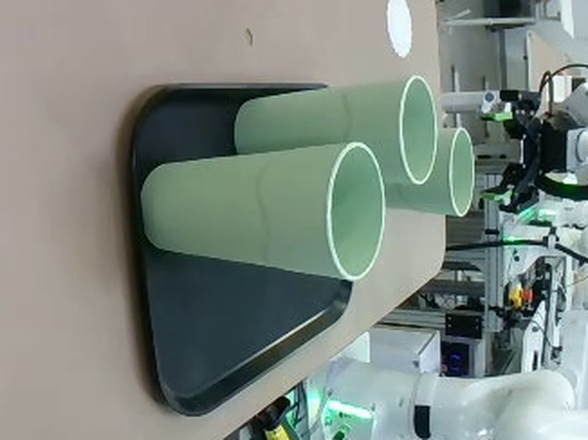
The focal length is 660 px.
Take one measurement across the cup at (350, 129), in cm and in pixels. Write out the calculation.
Real size ≈ 17.1 cm
Edge pixels: (235, 129), (437, 129)
Size in pixels = 437 - 235 = 202 px
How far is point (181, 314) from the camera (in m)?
0.504
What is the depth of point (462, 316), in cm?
272.0
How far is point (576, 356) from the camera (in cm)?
255.3
